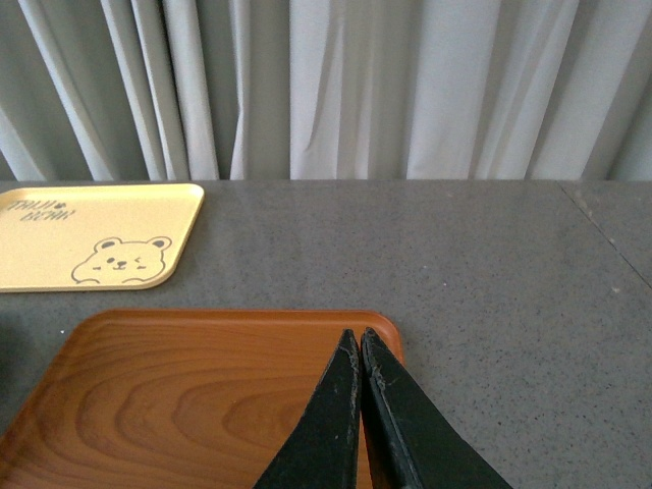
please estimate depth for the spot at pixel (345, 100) 21.7 inches.
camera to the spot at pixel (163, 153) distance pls 24.5 inches.
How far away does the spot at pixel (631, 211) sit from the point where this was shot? 22.2 inches.
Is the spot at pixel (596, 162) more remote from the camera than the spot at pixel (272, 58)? Yes.
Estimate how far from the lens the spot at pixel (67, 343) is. 14.5 inches.
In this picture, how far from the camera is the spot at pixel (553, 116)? 22.5 inches.
